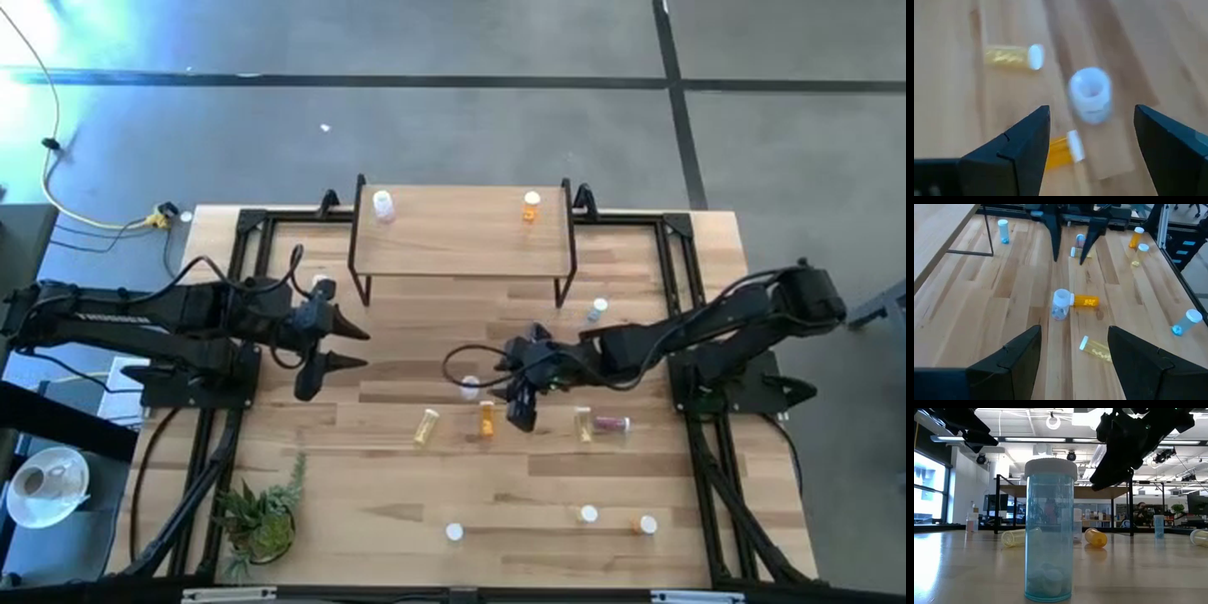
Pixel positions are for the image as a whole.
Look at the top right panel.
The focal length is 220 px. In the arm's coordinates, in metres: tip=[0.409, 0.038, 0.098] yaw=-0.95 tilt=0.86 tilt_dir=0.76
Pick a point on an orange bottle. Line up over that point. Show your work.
Orange bottle: pixel (1062, 149)
Where the gripper would land: (1105, 148)
Error right in the image ≈ -0.040 m
Error up in the image ≈ -0.001 m
Image right, in the arm's axes = (cos(yaw), sin(yaw)) = (cos(-0.95), sin(-0.95)) = (0.582, -0.813)
Image up, in the arm's axes = (-sin(yaw), cos(yaw)) = (0.813, 0.582)
Move = error right × image right + error up × image up = -0.040 × (0.582, -0.813) + (-0.001) × (0.813, 0.582) = (-0.024, 0.032) m
Goal = tip + move = (0.409, 0.038) + (-0.024, 0.032) = (0.385, 0.070) m
Distance to move = √((-0.024)² + 0.032²) = 0.040 m
Lined up to begin with (within 0.02 m)? 0.040 ≥ 0.02, so no
